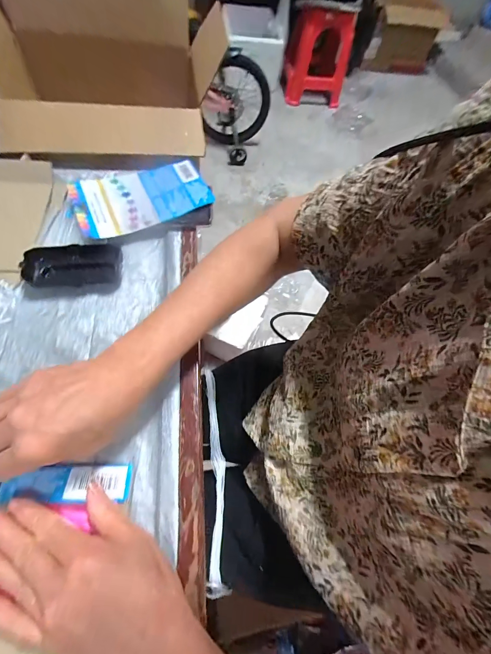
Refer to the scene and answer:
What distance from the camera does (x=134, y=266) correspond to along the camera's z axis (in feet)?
1.258

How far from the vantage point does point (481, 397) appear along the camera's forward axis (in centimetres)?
16.5

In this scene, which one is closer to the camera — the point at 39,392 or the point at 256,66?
the point at 39,392

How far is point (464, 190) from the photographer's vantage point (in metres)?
0.189

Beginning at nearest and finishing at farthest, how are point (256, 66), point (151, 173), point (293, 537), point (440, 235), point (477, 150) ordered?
point (477, 150)
point (440, 235)
point (293, 537)
point (151, 173)
point (256, 66)

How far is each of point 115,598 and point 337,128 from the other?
256.6 centimetres

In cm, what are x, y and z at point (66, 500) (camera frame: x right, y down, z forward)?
(-15.8, 15.3, 25.5)

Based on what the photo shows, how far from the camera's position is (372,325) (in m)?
0.260

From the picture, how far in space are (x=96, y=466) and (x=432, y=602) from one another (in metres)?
0.280

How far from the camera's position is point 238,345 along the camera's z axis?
96.1 cm

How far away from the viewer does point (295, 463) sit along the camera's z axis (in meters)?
0.341

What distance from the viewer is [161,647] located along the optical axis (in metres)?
0.190

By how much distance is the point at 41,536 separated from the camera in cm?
22.7

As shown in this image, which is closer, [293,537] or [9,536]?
[9,536]

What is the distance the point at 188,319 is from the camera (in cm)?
27.1

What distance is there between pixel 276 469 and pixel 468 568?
8.43 inches

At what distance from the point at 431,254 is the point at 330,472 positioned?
0.242 meters

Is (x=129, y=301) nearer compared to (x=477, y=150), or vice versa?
(x=477, y=150)

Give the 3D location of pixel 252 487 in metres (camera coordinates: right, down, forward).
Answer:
(0.009, 0.232, 0.416)

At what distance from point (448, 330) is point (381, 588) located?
210 millimetres

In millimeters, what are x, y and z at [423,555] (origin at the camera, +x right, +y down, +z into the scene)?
(119, 152, 193)

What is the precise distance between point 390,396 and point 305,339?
172 mm

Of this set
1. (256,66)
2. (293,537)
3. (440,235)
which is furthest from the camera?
(256,66)
